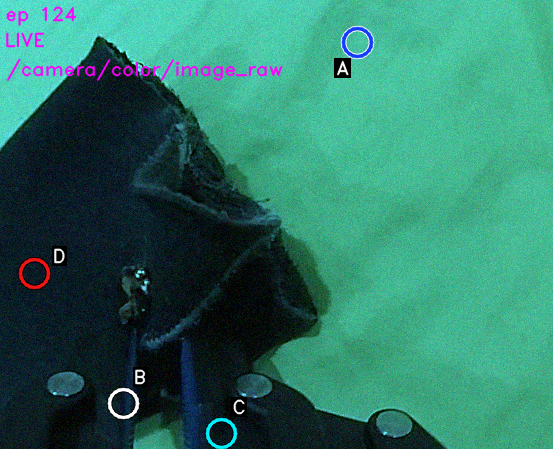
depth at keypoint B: 7.7 cm
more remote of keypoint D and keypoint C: Keypoint D
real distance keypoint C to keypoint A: 13.2 cm
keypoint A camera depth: 15.3 cm
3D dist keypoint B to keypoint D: 9.0 cm
